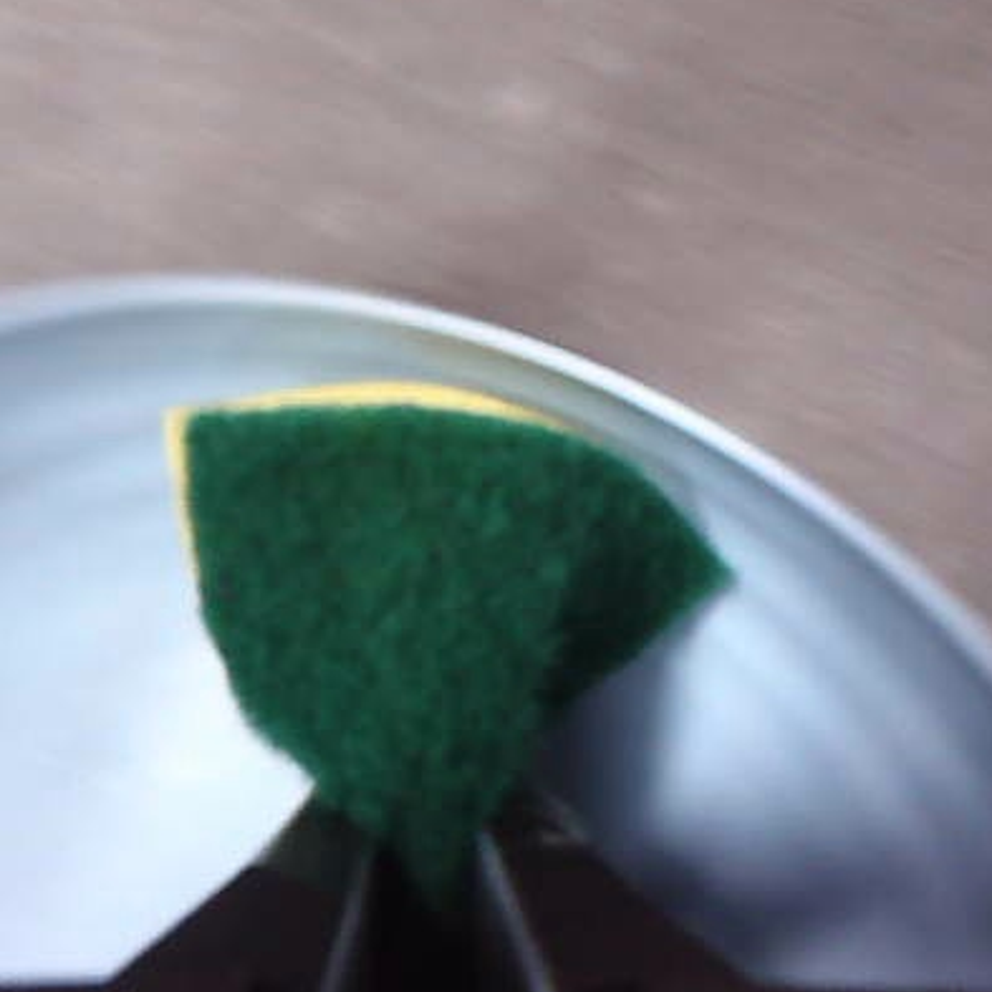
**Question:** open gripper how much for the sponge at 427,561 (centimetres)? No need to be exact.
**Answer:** About 5 cm.

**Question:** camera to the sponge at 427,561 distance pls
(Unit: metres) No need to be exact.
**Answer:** About 0.11 m.

